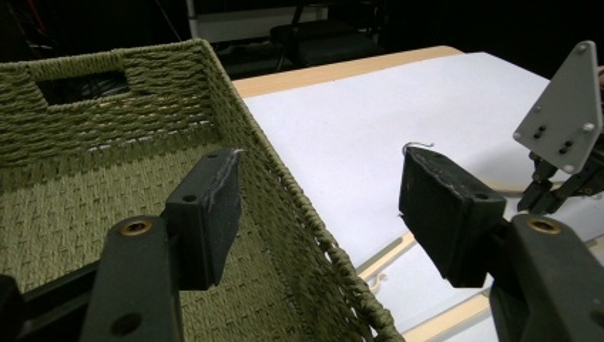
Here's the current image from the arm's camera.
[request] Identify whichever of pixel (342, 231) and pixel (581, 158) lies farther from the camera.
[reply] pixel (342, 231)
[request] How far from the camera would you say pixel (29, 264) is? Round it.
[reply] 10 in
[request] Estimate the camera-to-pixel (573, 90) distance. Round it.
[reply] 9 in
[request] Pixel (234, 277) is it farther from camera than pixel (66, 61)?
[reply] no
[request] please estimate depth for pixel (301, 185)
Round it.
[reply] 14 in
